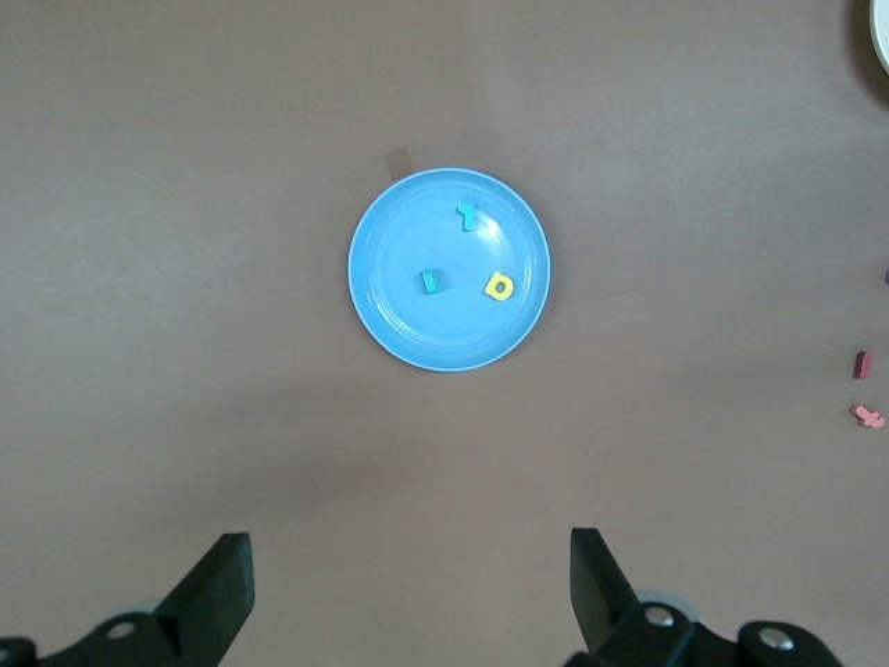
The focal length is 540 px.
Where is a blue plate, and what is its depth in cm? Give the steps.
Location: (434, 239)
Opposite edges: (449, 168), (449, 370)
Span in pixels = 370 − 168 = 202 px
Physical span ≈ 19.7 cm
Depth = focal length × physical span ÷ span in pixels = 540 × 19.7 ÷ 202 = 52.7 cm
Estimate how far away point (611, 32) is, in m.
0.515
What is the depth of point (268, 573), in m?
0.601
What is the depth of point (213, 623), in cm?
12.4
